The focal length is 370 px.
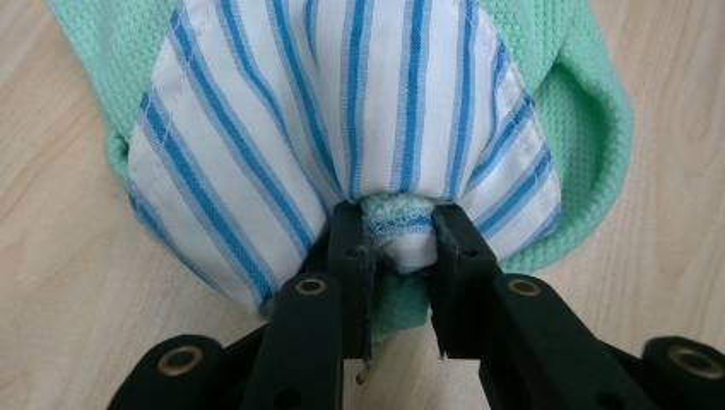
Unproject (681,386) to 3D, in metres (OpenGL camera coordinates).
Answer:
(0.044, -0.025, -0.051)

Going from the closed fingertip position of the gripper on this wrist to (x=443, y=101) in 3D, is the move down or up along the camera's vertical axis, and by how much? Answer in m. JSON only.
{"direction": "up", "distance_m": 0.031}

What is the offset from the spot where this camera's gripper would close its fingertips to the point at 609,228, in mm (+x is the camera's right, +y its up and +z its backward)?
(73, 0, -10)

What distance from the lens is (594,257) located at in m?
0.12

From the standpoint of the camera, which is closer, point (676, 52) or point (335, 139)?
point (335, 139)

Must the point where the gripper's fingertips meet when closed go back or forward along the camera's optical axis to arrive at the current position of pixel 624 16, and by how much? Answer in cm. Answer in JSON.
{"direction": "forward", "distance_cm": 2.8}

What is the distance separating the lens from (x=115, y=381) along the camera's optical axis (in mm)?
103

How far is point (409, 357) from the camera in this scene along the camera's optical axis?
0.11 meters

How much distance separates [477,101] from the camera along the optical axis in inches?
3.47

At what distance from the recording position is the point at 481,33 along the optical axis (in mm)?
89

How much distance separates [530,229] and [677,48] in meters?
0.11

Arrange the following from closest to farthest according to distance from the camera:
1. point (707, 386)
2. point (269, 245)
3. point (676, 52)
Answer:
point (707, 386) → point (269, 245) → point (676, 52)

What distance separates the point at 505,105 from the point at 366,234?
4.9cm

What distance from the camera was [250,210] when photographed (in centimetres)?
8.6

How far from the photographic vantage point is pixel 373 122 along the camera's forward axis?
8.4 centimetres

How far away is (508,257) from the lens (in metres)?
0.10

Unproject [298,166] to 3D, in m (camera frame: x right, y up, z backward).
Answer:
(-0.016, 0.010, -0.092)

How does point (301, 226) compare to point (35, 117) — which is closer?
point (301, 226)

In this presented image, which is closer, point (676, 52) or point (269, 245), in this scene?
point (269, 245)

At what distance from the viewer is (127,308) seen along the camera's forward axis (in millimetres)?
107

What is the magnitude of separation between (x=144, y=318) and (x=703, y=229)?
182 millimetres

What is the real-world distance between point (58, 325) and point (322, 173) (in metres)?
0.09

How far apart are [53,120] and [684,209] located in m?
0.21

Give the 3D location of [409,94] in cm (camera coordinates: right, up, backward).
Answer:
(1.0, 2.5, -8.3)

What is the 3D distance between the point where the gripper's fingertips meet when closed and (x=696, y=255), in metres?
0.10

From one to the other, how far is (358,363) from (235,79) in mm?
84

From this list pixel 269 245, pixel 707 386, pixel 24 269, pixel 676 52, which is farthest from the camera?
pixel 676 52
